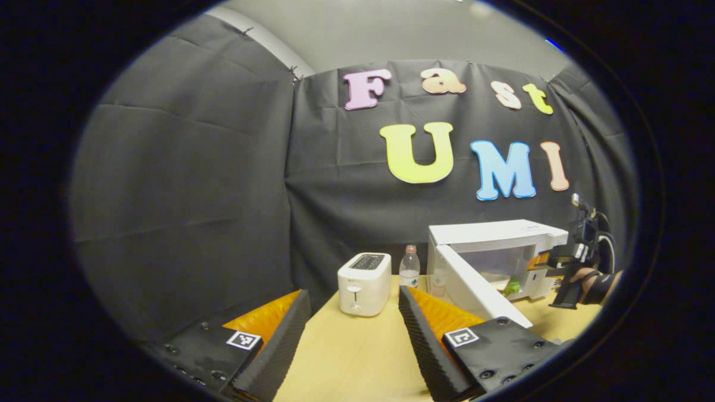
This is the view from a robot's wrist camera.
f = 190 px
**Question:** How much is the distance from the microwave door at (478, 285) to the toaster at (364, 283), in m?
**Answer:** 0.332 m or so.

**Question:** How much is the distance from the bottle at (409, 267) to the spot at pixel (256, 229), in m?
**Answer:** 0.624 m or so.

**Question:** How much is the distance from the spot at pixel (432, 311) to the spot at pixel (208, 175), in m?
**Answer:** 0.750 m or so.

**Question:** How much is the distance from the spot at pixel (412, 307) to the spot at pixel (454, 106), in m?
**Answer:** 1.122 m or so.

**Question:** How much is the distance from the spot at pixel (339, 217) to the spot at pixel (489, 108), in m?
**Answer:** 1.116 m or so.

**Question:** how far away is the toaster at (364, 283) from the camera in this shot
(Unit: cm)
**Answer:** I'd estimate 49.0 cm.

